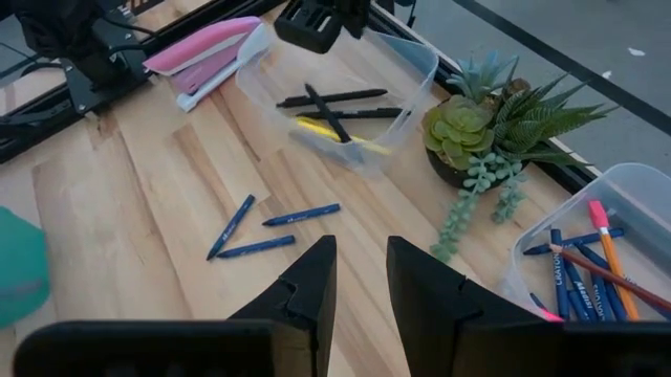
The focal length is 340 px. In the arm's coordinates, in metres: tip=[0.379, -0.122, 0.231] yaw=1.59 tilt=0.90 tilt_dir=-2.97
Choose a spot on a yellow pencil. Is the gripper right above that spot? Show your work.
Yellow pencil: at (598, 213)
Going straight down, the gripper lands at: (394, 338)
Offset right in the picture ~ 0.191 m
Offset up in the picture ~ 0.096 m
Picture right, in the arm's axes = (cos(yaw), sin(yaw)) = (cos(1.59), sin(1.59)) = (-0.019, 1.000)
Picture up, in the arm's axes = (-sin(yaw), cos(yaw)) = (-1.000, -0.019)
Move = offset right * picture right + offset up * picture up = 0.191 * (-0.019, 1.000) + 0.096 * (-1.000, -0.019) = (-0.100, 0.189) m
Target = tip + move = (0.379, -0.122) + (-0.100, 0.189) = (0.279, 0.067) m
Length of the move = sqrt((-0.100)**2 + 0.189**2) = 0.214 m
Lined up (within 0.02 m)? 0.214 >= 0.02, so no
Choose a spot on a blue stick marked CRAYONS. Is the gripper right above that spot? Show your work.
Blue stick marked CRAYONS: at (287, 240)
Going straight down, the gripper lands at: (394, 338)
Offset right in the picture ~ -0.104 m
Offset up in the picture ~ 0.100 m
Picture right, in the arm's axes = (cos(yaw), sin(yaw)) = (cos(1.59), sin(1.59)) = (-0.019, 1.000)
Picture up, in the arm's axes = (-sin(yaw), cos(yaw)) = (-1.000, -0.019)
Move = offset right * picture right + offset up * picture up = -0.104 * (-0.019, 1.000) + 0.100 * (-1.000, -0.019) = (-0.098, -0.106) m
Target = tip + move = (0.379, -0.122) + (-0.098, -0.106) = (0.281, -0.228) m
Length of the move = sqrt((-0.098)**2 + (-0.106)**2) = 0.144 m
Lined up (within 0.02 m)? 0.144 >= 0.02, so no
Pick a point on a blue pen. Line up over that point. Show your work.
Blue pen: at (304, 215)
Going straight down, the gripper lands at: (394, 338)
Offset right in the picture ~ -0.087 m
Offset up in the picture ~ 0.128 m
Picture right, in the arm's axes = (cos(yaw), sin(yaw)) = (cos(1.59), sin(1.59)) = (-0.019, 1.000)
Picture up, in the arm's axes = (-sin(yaw), cos(yaw)) = (-1.000, -0.019)
Move = offset right * picture right + offset up * picture up = -0.087 * (-0.019, 1.000) + 0.128 * (-1.000, -0.019) = (-0.126, -0.089) m
Target = tip + move = (0.379, -0.122) + (-0.126, -0.089) = (0.253, -0.211) m
Length of the move = sqrt((-0.126)**2 + (-0.089)**2) = 0.154 m
Lined up already (within 0.02 m)? 0.154 >= 0.02, so no
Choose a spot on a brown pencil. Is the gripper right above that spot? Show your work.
Brown pencil: at (644, 293)
Going straight down, the gripper lands at: (394, 338)
Offset right in the picture ~ 0.208 m
Offset up in the picture ~ 0.029 m
Picture right, in the arm's axes = (cos(yaw), sin(yaw)) = (cos(1.59), sin(1.59)) = (-0.019, 1.000)
Picture up, in the arm's axes = (-sin(yaw), cos(yaw)) = (-1.000, -0.019)
Move = offset right * picture right + offset up * picture up = 0.208 * (-0.019, 1.000) + 0.029 * (-1.000, -0.019) = (-0.033, 0.207) m
Target = tip + move = (0.379, -0.122) + (-0.033, 0.207) = (0.346, 0.085) m
Length of the move = sqrt((-0.033)**2 + 0.207**2) = 0.210 m
Lined up (within 0.02 m)? 0.210 >= 0.02, so no
